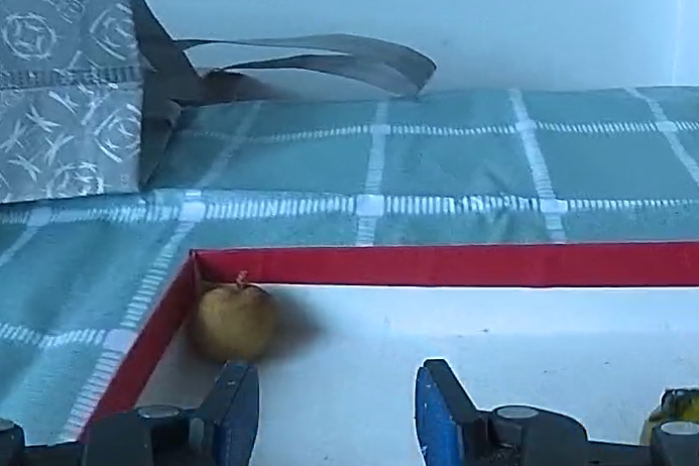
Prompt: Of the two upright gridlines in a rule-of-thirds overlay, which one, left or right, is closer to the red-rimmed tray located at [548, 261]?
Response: right

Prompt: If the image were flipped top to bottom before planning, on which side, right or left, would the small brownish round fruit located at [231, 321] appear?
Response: left

